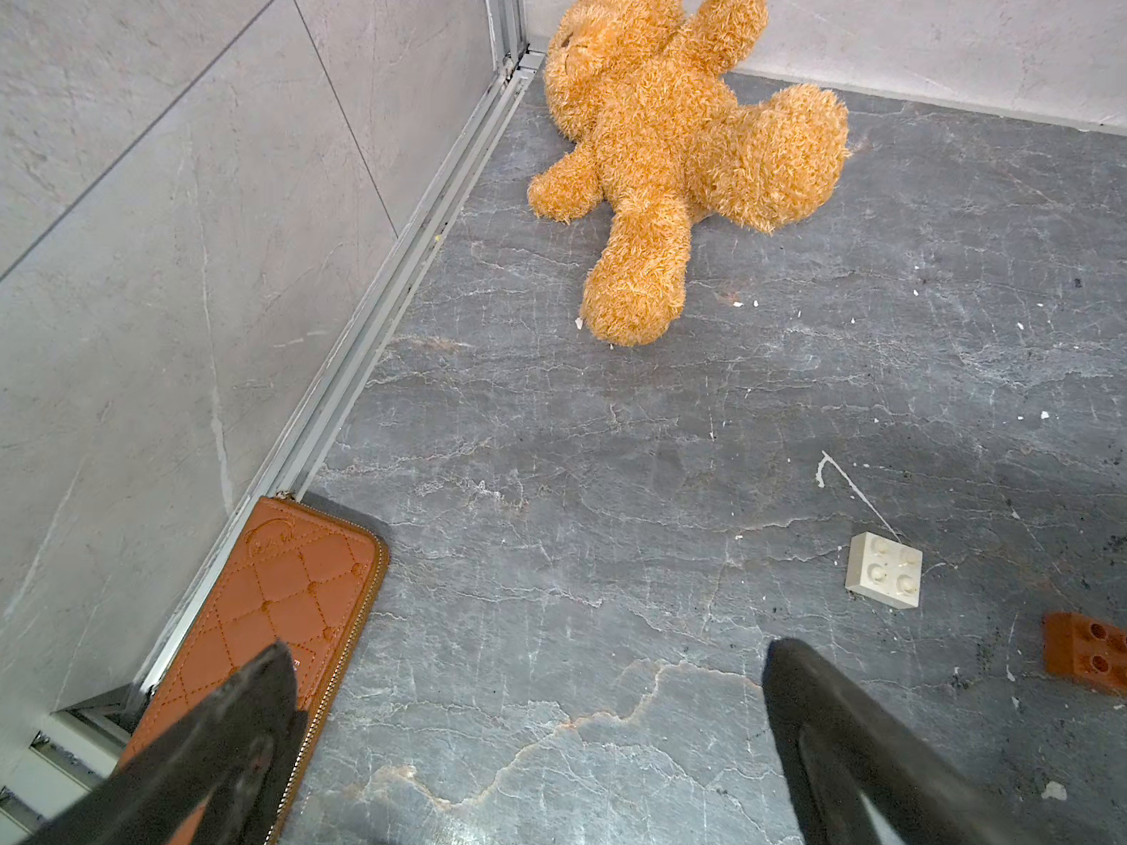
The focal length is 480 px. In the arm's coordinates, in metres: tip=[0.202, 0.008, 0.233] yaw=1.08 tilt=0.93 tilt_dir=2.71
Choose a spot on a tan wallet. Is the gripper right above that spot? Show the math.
Tan wallet: at (275, 590)
Spot straight below the gripper: (565, 669)
Offset right in the picture ≈ -0.179 m
Offset up in the picture ≈ 0.042 m
Picture right, in the arm's axes = (cos(yaw), sin(yaw)) = (cos(1.08), sin(1.08)) = (0.471, 0.882)
Picture up, in the arm's axes = (-sin(yaw), cos(yaw)) = (-0.882, 0.471)
Move = offset right * picture right + offset up * picture up = -0.179 * (0.471, 0.882) + 0.042 * (-0.882, 0.471) = (-0.121, -0.138) m
New position = tip + move = (0.202, 0.008) + (-0.121, -0.138) = (0.081, -0.130) m
Distance to move = sqrt((-0.121)^2 + (-0.138)^2) = 0.184 m
Lined up (within 0.02 m)? 0.184 >= 0.02, so no
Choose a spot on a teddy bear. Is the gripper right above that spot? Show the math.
Teddy bear: at (674, 149)
Spot straight below the gripper: (565, 669)
Offset right in the picture ≈ 0.094 m
Offset up in the picture ≈ 0.325 m
Picture right, in the arm's axes = (cos(yaw), sin(yaw)) = (cos(1.08), sin(1.08)) = (0.471, 0.882)
Picture up, in the arm's axes = (-sin(yaw), cos(yaw)) = (-0.882, 0.471)
Move = offset right * picture right + offset up * picture up = 0.094 * (0.471, 0.882) + 0.325 * (-0.882, 0.471) = (-0.242, 0.236) m
New position = tip + move = (0.202, 0.008) + (-0.242, 0.236) = (-0.040, 0.244) m
Distance to move = sqrt((-0.242)^2 + 0.236^2) = 0.338 m
Lined up (within 0.02 m)? 0.338 >= 0.02, so no
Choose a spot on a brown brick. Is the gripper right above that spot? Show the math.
Brown brick: at (1096, 654)
Spot straight below the gripper: (565, 669)
Offset right in the picture ≈ 0.285 m
Offset up in the picture ≈ 0.005 m
Picture right, in the arm's axes = (cos(yaw), sin(yaw)) = (cos(1.08), sin(1.08)) = (0.471, 0.882)
Picture up, in the arm's axes = (-sin(yaw), cos(yaw)) = (-0.882, 0.471)
Move = offset right * picture right + offset up * picture up = 0.285 * (0.471, 0.882) + 0.005 * (-0.882, 0.471) = (0.130, 0.254) m
New position = tip + move = (0.202, 0.008) + (0.130, 0.254) = (0.332, 0.262) m
Distance to move = sqrt(0.130^2 + 0.254^2) = 0.285 m
Lined up (within 0.02 m)? 0.285 >= 0.02, so no
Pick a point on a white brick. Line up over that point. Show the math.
White brick: at (883, 571)
Spot straight below the gripper: (565, 669)
Offset right in the picture ≈ 0.191 m
Offset up in the picture ≈ 0.048 m
Picture right, in the arm's axes = (cos(yaw), sin(yaw)) = (cos(1.08), sin(1.08)) = (0.471, 0.882)
Picture up, in the arm's axes = (-sin(yaw), cos(yaw)) = (-0.882, 0.471)
Move = offset right * picture right + offset up * picture up = 0.191 * (0.471, 0.882) + 0.048 * (-0.882, 0.471) = (0.048, 0.191) m
New position = tip + move = (0.202, 0.008) + (0.048, 0.191) = (0.250, 0.199) m
Distance to move = sqrt(0.048^2 + 0.191^2) = 0.197 m
Already lined up (within 0.02 m)? 0.197 >= 0.02, so no
